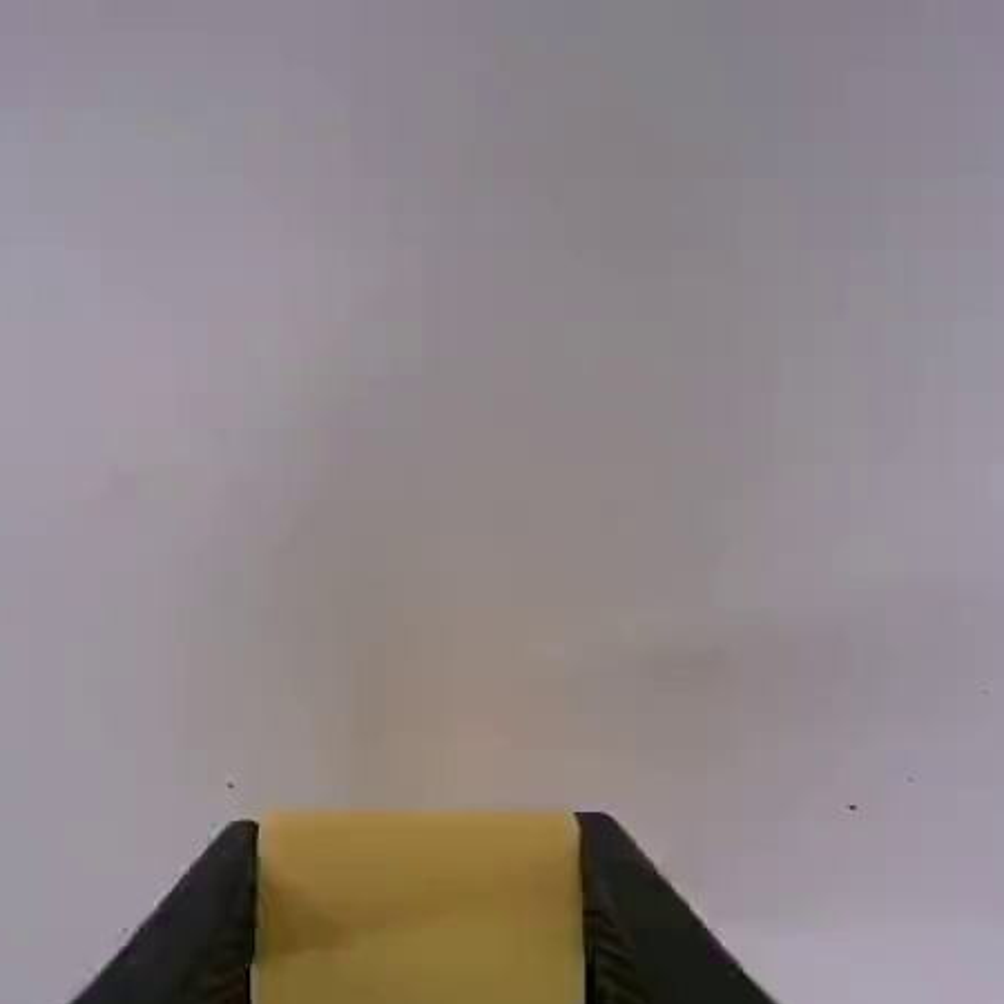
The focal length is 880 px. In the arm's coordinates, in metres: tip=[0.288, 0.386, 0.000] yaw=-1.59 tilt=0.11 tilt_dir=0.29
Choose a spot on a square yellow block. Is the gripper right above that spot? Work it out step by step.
Square yellow block: pixel (418, 938)
Spot straight below the gripper: (430, 866)
Gap right in the image ≈ -0.001 m
Gap up in the image ≈ 0.001 m
Image right, in the arm's axes = (cos(yaw), sin(yaw)) = (cos(-1.59), sin(-1.59)) = (-0.019, -1.000)
Image up, in the arm's axes = (-sin(yaw), cos(yaw)) = (1.000, -0.019)
Move = gap right * image right + gap up * image up = -0.001 * (-0.019, -1.000) + 0.001 * (1.000, -0.019) = (0.001, 0.001) m
Goal = tip + move = (0.288, 0.386) + (0.001, 0.001) = (0.289, 0.387) m
Distance to move = sqrt(0.001^2 + 0.001^2) = 0.001 m
Lined up (within 0.02 m)? 0.001 < 0.02, so yes
